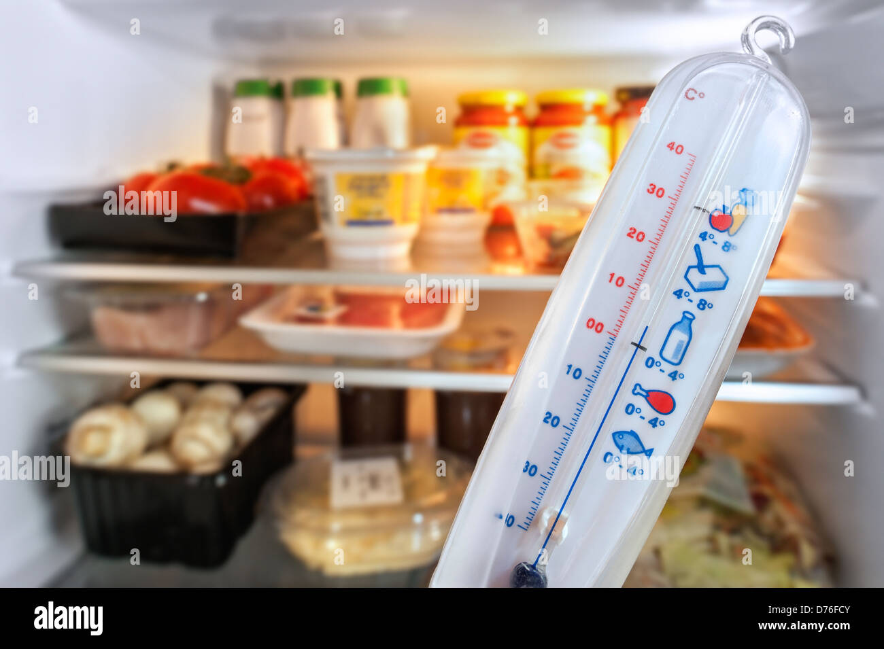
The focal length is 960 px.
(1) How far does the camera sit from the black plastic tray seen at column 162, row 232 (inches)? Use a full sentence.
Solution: The range from the camera to the black plastic tray seen at column 162, row 232 is 27.2 inches.
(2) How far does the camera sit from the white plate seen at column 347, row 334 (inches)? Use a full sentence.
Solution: The range from the camera to the white plate seen at column 347, row 334 is 27.7 inches.
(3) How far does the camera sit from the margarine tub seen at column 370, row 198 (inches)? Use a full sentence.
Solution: The range from the camera to the margarine tub seen at column 370, row 198 is 27.7 inches.
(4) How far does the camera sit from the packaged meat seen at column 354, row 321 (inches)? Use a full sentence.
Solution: The range from the camera to the packaged meat seen at column 354, row 321 is 28.7 inches.
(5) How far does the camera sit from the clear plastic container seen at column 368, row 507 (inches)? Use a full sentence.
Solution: The range from the camera to the clear plastic container seen at column 368, row 507 is 29.2 inches.
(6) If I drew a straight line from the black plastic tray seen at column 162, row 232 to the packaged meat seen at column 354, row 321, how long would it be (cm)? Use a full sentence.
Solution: Measured in 3D, the distance from the black plastic tray seen at column 162, row 232 to the packaged meat seen at column 354, row 321 is 15.4 centimetres.
